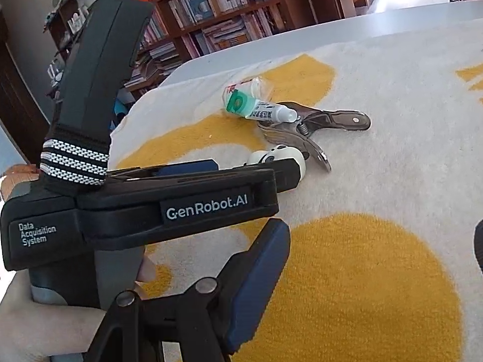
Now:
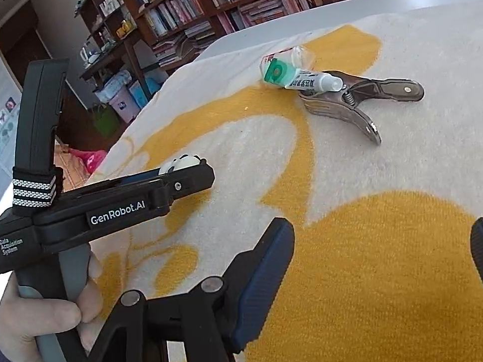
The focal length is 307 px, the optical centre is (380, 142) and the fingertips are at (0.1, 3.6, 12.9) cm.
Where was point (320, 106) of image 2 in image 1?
[277, 135]
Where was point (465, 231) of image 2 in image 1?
[405, 247]
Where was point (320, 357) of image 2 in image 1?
[283, 359]
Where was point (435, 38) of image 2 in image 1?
[386, 67]
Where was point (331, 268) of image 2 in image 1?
[289, 282]
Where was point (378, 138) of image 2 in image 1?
[328, 166]
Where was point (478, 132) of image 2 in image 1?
[419, 158]
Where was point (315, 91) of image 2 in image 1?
[272, 122]
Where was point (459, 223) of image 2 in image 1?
[400, 240]
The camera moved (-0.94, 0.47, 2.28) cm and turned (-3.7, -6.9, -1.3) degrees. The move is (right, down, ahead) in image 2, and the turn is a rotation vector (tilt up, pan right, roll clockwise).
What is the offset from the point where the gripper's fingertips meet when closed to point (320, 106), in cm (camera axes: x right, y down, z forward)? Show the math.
Same point in image 1: (277, 135)
Lens distortion: small
Corrected for the turn = (277, 135) rotated by (3.7, 6.9, 1.3) degrees = (317, 114)
Disparity in y = 114 − 106 = 8 px, too small to triangulate
Depth by eye ≈ 24.3 cm
Right of the camera ≈ -4.9 cm
Down from the camera ≈ -2.9 cm
Offset = (right, down, depth) − fingertips = (-4.9, -2.9, 24.3) − (0.1, 3.6, 12.9) = (-5.0, -6.5, 11.4) cm
Between the fingers? no
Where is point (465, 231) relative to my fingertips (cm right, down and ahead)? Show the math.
Same point in image 1: (405, 247)
Lens distortion: too large to triangulate
Depth by eye ≈ 14.5 cm
Right of the camera ≈ 4.2 cm
Down from the camera ≈ 4.5 cm
Offset = (right, down, depth) − fingertips = (4.2, 4.5, 14.5) − (0.1, 3.6, 12.9) = (4.1, 0.9, 1.6) cm
Between the fingers? maybe
